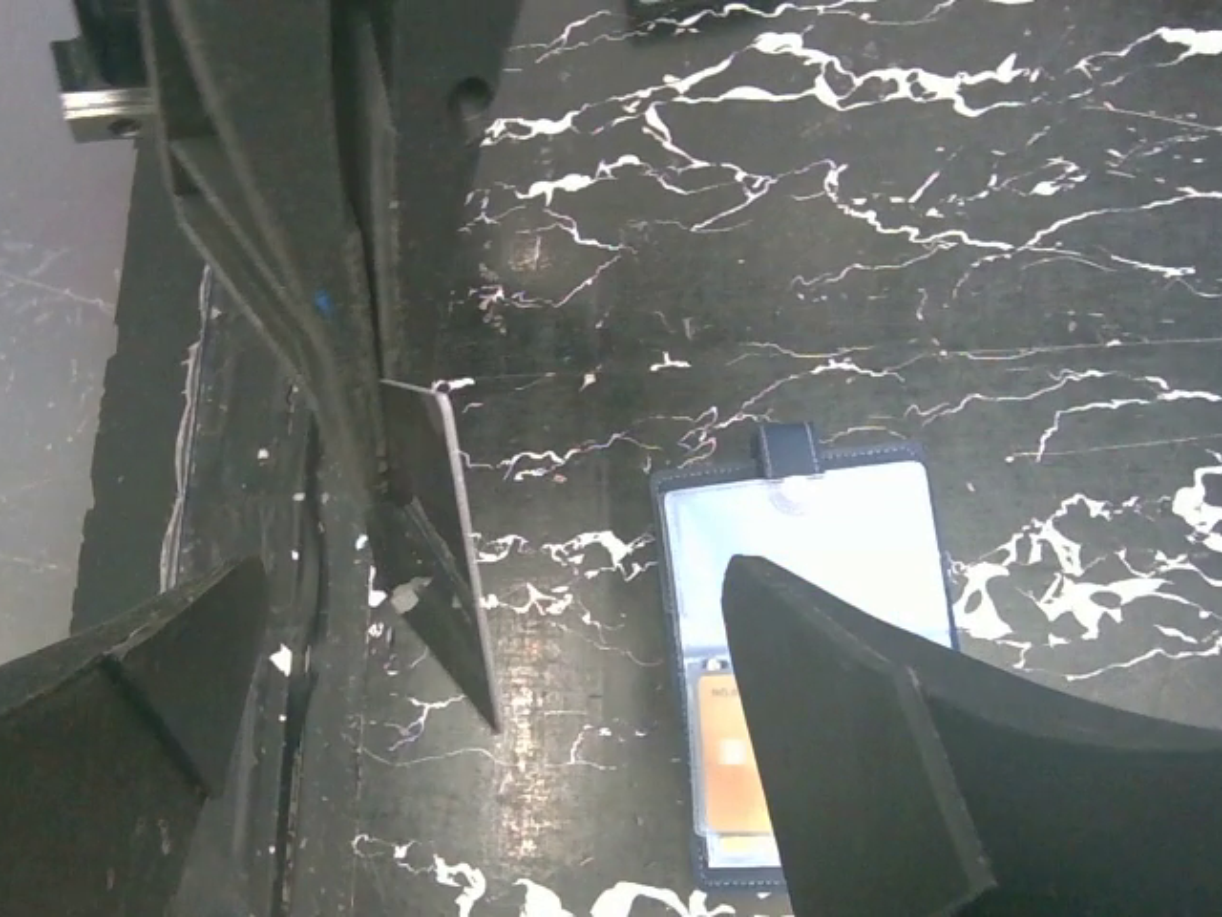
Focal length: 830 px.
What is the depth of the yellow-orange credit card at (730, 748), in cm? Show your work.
Real span ≈ 5.6 cm
Opposite edges: (723, 673), (739, 834)
Span in pixels = √((739 - 723)² + (834 - 673)²) = 162 px
Depth = focal length · real span / span in pixels = 830 · 5.6 / 162 = 28.7 cm
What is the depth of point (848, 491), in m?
0.304
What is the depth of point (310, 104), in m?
0.120
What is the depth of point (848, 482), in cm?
30.4
